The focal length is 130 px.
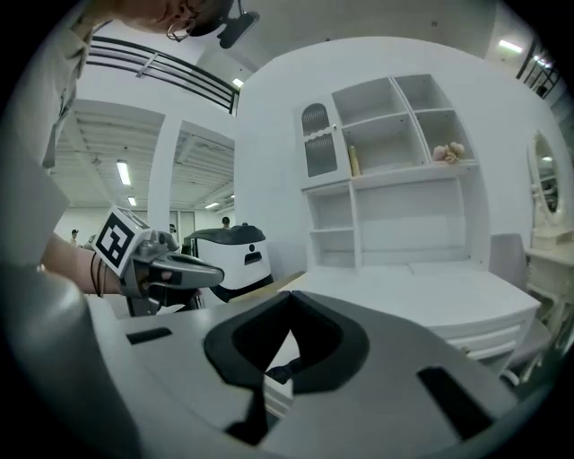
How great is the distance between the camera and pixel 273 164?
125.7cm

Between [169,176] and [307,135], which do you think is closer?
[307,135]

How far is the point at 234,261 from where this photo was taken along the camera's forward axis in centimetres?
81.4

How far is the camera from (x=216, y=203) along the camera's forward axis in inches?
193.18

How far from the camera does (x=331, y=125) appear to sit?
25.68 inches

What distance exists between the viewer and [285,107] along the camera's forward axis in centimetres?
114.3

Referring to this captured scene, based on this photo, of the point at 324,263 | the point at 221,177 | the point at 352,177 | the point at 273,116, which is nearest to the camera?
the point at 352,177

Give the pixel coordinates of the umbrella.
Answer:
(279,372)

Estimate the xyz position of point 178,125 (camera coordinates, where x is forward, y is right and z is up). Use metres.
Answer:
(1.046, -1.238, 1.146)

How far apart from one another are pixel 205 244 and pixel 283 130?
4.046 ft

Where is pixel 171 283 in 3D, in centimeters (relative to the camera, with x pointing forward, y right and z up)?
(14.3, -16.0, -7.6)

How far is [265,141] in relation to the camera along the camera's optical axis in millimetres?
1318

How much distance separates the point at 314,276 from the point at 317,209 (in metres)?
0.455

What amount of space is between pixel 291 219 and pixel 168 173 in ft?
4.323

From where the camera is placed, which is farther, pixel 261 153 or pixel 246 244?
pixel 261 153

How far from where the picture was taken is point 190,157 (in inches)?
88.28

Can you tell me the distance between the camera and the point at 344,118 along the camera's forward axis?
81.3cm

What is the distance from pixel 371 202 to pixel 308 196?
0.413m
